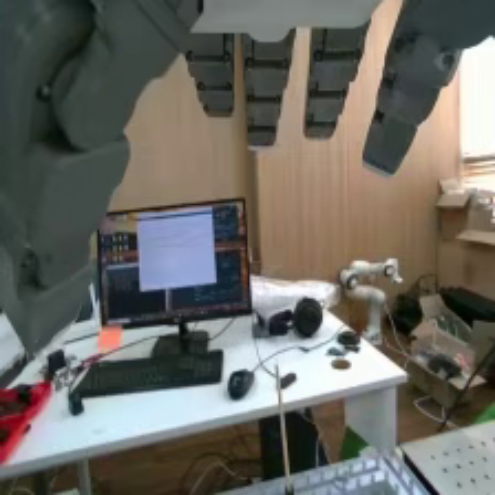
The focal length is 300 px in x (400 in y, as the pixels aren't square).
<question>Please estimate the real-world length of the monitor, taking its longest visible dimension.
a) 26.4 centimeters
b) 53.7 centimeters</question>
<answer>b</answer>
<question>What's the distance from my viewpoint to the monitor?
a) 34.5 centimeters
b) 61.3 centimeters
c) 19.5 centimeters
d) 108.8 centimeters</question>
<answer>d</answer>
